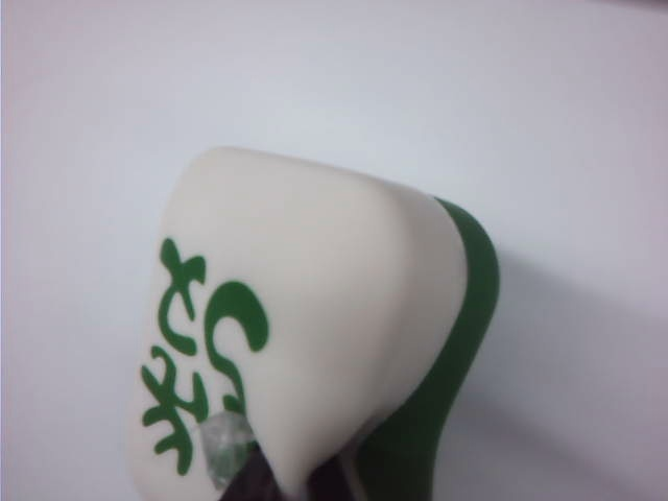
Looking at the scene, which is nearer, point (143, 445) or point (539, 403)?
point (143, 445)

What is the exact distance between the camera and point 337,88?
0.23 metres

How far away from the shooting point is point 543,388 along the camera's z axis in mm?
185

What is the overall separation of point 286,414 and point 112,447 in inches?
7.61

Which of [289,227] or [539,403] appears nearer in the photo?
[289,227]

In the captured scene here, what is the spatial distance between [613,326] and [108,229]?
0.802 ft

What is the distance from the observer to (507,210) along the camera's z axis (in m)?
0.20

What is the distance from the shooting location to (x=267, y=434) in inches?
3.45

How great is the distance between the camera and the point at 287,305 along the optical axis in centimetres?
8.6

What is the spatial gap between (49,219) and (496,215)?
241 millimetres

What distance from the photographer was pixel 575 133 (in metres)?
0.19

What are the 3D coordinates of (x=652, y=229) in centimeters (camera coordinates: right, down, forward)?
(11.8, -0.8, 18.0)

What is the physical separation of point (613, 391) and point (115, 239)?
0.794 feet

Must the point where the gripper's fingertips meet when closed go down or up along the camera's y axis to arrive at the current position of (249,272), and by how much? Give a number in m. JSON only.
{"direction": "up", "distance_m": 0.032}

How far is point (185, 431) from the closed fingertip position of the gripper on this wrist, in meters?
0.03

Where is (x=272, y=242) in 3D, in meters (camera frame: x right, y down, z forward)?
(-0.013, -0.001, 0.092)

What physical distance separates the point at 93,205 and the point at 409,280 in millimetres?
234

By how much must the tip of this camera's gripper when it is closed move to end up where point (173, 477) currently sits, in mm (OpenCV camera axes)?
(-29, 16, 14)

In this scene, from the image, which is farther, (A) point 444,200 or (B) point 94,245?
(B) point 94,245

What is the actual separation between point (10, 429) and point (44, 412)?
25mm

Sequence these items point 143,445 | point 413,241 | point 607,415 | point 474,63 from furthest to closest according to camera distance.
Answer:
1. point 474,63
2. point 607,415
3. point 143,445
4. point 413,241

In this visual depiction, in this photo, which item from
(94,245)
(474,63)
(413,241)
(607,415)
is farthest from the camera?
(94,245)

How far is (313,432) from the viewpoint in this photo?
8.5 cm

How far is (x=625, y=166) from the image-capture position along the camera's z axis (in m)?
0.18

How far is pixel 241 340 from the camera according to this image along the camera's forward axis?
9.3 centimetres

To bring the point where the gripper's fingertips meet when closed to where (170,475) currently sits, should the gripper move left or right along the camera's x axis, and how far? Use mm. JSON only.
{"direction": "left", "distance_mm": 30}

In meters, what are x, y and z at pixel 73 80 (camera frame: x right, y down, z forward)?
(-0.158, -0.100, 0.283)
